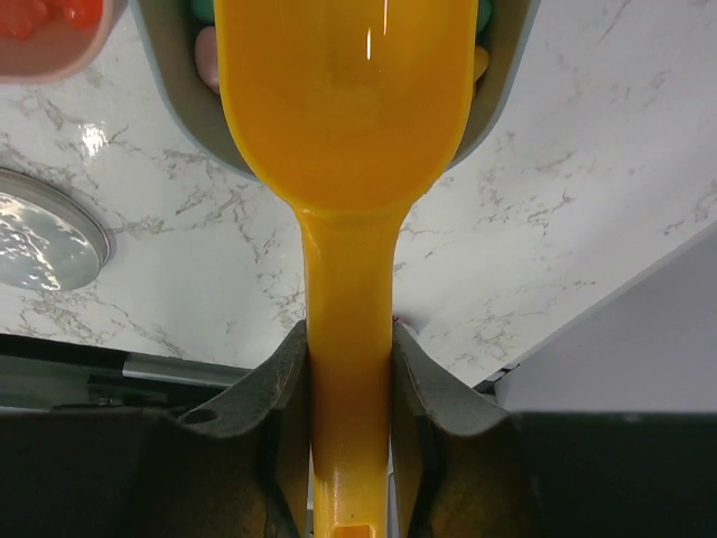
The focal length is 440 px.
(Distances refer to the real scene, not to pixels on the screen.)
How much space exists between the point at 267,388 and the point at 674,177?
222 mm

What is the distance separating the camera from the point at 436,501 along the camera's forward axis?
6.0 centimetres

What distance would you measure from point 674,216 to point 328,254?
0.22 m

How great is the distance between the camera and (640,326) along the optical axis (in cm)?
33.3

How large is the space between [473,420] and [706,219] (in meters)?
0.24

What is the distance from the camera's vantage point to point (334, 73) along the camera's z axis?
0.09 meters

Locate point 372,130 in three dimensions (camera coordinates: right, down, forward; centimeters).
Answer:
(0.3, -2.9, 9.1)

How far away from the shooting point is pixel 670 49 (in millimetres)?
161

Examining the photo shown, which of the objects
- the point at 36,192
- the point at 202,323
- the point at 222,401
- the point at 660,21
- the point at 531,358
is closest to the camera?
the point at 222,401

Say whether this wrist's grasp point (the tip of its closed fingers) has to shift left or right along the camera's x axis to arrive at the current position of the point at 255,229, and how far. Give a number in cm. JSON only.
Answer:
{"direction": "left", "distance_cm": 5.2}

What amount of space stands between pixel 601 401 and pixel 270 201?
0.31 metres

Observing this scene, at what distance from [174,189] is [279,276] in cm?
8.2

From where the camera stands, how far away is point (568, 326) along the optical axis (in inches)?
12.74

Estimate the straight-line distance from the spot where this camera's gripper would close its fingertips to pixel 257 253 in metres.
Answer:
0.12

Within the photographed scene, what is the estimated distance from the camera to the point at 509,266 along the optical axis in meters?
0.26

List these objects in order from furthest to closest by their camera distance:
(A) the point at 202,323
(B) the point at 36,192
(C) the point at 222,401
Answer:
(A) the point at 202,323
(B) the point at 36,192
(C) the point at 222,401

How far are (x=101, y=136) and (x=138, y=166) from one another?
0.063 feet

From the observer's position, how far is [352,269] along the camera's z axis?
102mm

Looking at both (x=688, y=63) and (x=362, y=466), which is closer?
(x=362, y=466)

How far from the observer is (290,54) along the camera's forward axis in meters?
0.09

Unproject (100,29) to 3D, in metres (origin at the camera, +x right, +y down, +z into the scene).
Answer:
(-0.066, -0.062, 0.111)

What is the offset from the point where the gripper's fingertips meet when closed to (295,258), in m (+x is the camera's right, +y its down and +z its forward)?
(-0.034, -0.028, 0.106)

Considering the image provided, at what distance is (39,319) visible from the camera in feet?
1.01

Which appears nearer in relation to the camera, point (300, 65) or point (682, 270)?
point (300, 65)

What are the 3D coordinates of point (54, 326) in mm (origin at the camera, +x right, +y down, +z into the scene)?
(-219, 41, 314)

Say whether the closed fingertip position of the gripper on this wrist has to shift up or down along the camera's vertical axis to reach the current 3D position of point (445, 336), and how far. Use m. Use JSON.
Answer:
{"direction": "down", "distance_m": 0.030}

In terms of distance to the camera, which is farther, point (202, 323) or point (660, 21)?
point (202, 323)
